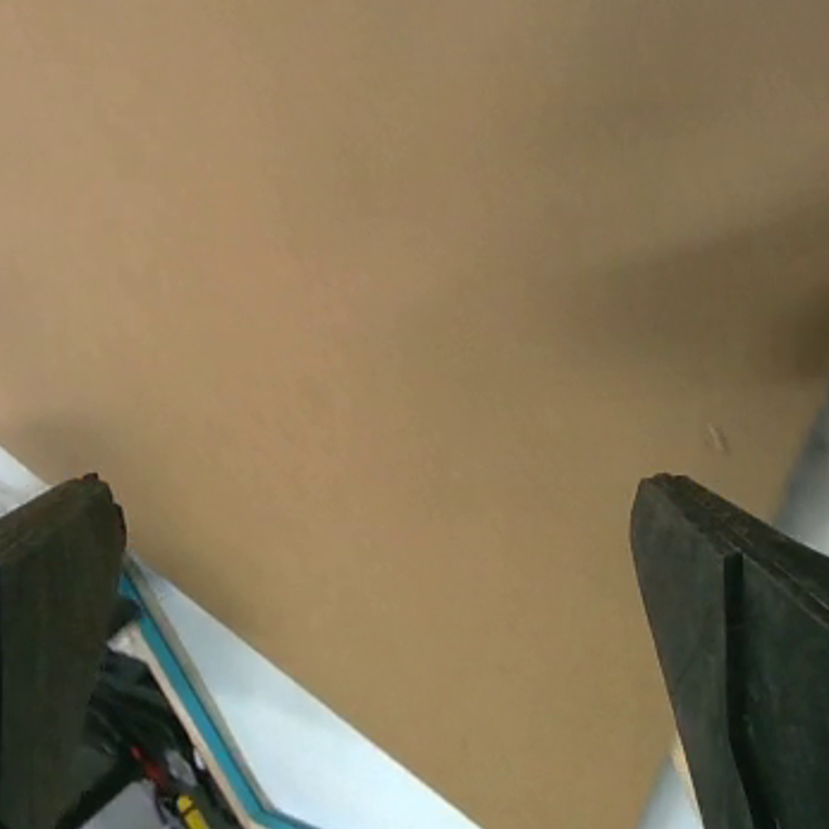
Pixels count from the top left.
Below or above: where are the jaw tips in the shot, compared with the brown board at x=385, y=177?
below

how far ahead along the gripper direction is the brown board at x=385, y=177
approx. 87 millimeters

